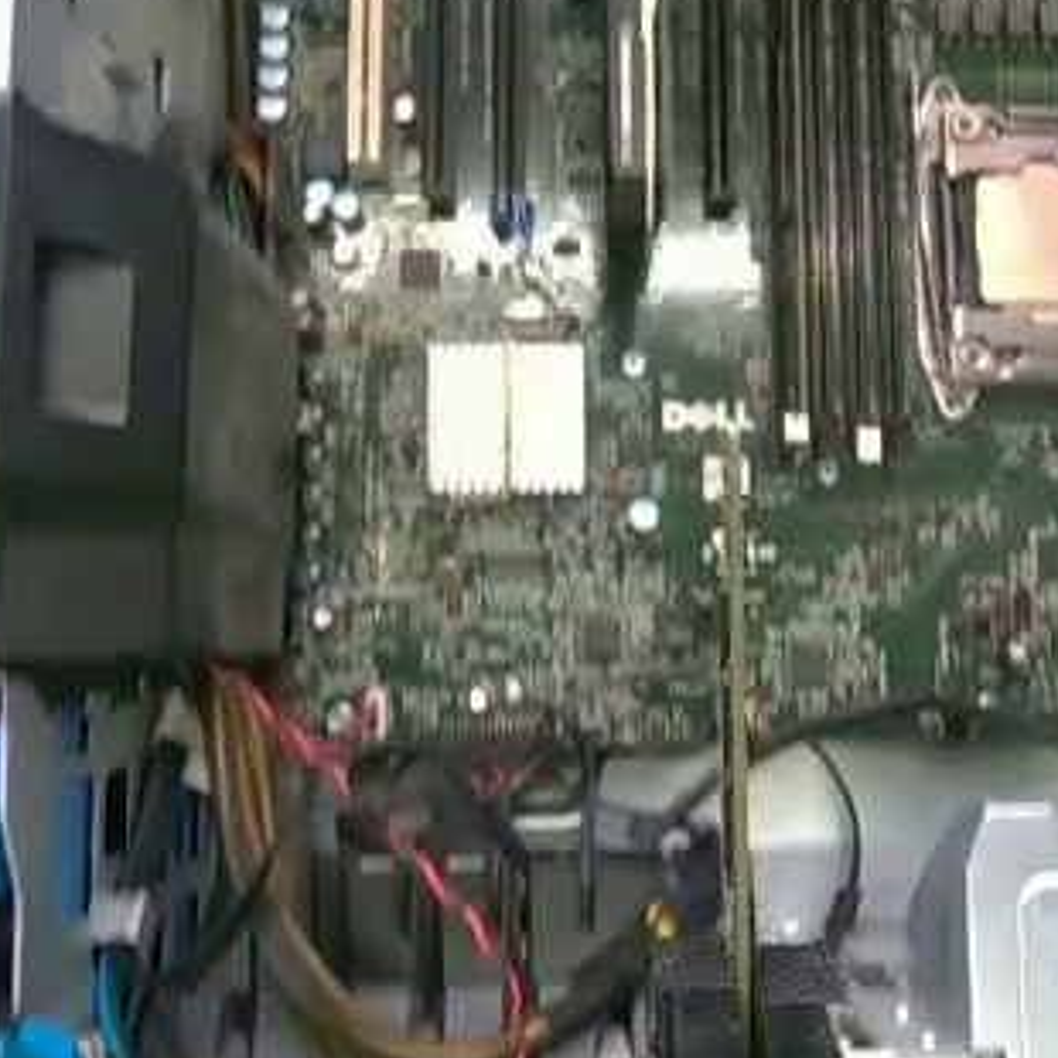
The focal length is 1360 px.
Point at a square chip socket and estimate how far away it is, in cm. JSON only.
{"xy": [1049, 247], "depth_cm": 39.4}
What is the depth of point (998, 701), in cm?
38.5
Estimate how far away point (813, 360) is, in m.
0.390
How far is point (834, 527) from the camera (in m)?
0.389
